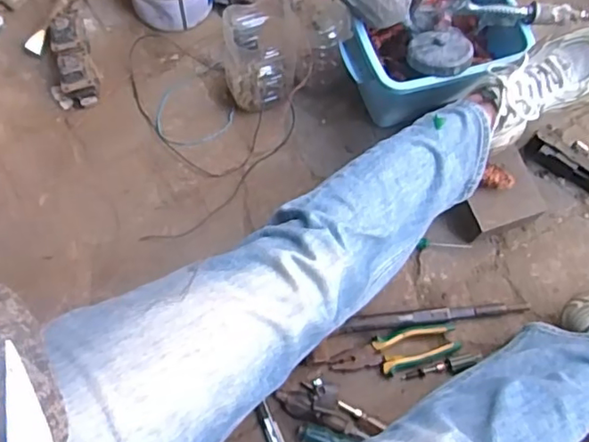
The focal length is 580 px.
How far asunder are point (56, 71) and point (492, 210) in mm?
768

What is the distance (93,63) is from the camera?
1.01 m

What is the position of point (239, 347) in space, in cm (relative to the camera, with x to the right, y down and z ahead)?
(-5.0, 11.6, 53.2)

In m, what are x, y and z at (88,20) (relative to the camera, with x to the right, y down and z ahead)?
(-0.377, -0.368, 1.071)

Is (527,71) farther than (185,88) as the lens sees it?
No

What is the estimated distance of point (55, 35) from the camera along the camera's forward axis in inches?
40.20

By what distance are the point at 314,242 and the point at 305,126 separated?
0.43m

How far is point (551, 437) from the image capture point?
2.055ft

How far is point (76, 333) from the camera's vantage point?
0.49 meters

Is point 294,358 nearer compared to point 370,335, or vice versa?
point 294,358

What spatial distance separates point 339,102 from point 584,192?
0.43 metres

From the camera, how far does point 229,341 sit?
0.53 metres

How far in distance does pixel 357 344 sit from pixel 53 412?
0.68 m

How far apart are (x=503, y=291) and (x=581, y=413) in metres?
0.25

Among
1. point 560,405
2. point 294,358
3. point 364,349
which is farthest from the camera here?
point 364,349

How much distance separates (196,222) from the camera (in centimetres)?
93.8

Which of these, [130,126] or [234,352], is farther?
[130,126]

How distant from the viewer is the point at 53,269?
2.952 feet

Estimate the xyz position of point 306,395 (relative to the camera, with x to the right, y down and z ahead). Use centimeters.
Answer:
(1.6, 24.5, 82.2)

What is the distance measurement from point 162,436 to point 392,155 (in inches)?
16.99

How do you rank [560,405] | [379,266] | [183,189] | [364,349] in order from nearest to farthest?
1. [560,405]
2. [379,266]
3. [364,349]
4. [183,189]

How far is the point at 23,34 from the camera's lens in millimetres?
1060

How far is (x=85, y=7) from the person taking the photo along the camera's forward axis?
1.07 metres
